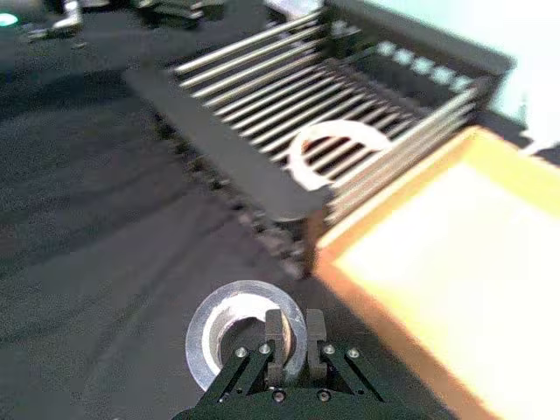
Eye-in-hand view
Determine whether the point at (x=56, y=355) is positioned farther from the camera than the point at (x=28, y=225).
A. No B. Yes
-> A.
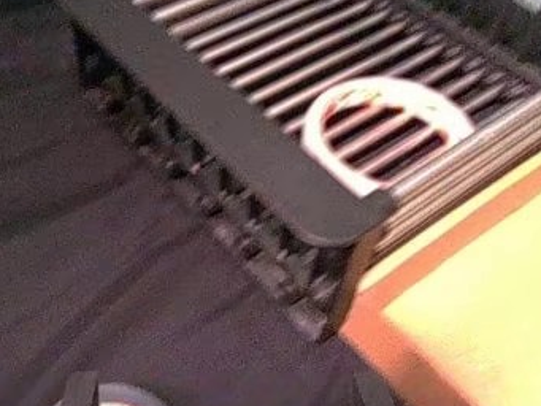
Determine whether the point at (x=332, y=118) is positioned farther from the camera than the point at (x=5, y=238).
A. No B. Yes
-> B.
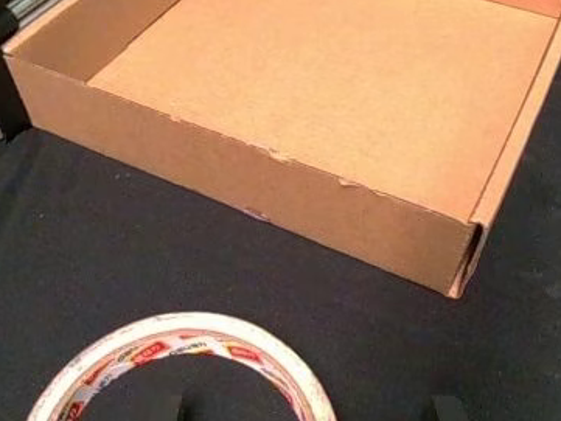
Determine whether the point at (x=142, y=378) is positioned farther from the camera than the point at (x=268, y=210).
A. No B. Yes
-> A.
